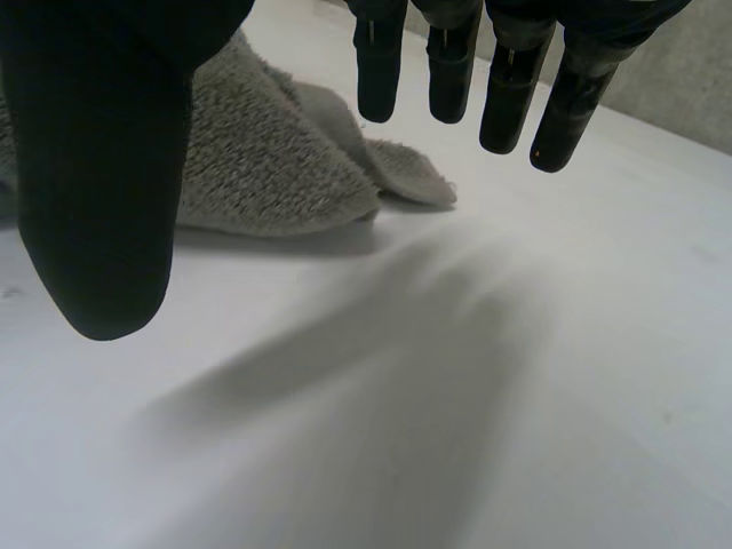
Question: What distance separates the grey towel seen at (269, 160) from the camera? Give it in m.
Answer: Around 0.20 meters

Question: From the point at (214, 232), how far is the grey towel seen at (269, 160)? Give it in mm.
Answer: Around 42 millimeters

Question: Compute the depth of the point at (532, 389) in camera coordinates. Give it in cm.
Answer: Around 17 centimeters

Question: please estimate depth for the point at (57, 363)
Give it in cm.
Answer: Around 14 centimeters

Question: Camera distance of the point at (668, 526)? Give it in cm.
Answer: Around 14 centimeters

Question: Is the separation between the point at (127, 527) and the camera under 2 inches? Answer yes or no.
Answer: No

